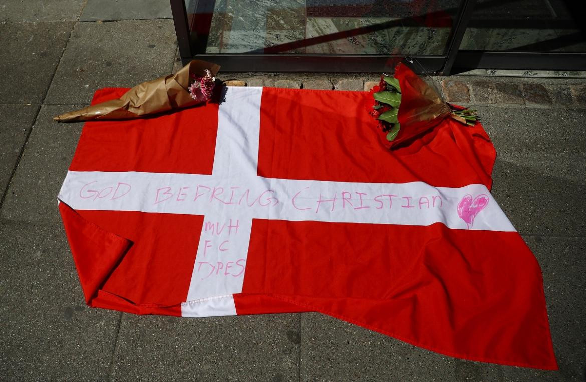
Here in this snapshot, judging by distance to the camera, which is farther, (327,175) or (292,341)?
(327,175)

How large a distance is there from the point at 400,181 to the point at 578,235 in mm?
1029

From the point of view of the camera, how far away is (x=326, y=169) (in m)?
2.64

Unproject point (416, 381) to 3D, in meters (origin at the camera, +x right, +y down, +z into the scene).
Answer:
(0.57, 0.88, 2.04)

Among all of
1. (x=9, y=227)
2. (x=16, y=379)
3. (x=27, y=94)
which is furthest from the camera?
(x=27, y=94)

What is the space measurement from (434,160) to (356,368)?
4.31 ft

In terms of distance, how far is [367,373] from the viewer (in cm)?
206

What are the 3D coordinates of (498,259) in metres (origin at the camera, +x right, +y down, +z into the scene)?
(1.08, 0.36, 2.33)

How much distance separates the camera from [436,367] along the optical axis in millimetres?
2072

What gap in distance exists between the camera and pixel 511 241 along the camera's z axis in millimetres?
2389

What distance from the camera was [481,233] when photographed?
2410 millimetres

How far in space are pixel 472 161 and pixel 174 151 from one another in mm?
1800

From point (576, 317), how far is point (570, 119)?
4.73 ft

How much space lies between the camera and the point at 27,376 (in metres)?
2.02

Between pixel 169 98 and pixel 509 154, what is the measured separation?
2.17 m

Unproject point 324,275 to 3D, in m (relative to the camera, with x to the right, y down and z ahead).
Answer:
(0.16, 0.43, 2.27)

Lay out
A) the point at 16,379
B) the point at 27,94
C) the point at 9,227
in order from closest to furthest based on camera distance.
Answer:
the point at 16,379 < the point at 9,227 < the point at 27,94

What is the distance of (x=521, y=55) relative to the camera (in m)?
3.17

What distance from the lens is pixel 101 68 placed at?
3.15 m

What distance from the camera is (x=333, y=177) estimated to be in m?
2.61

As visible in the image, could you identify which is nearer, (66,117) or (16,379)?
(16,379)

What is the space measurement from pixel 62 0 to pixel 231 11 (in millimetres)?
1599
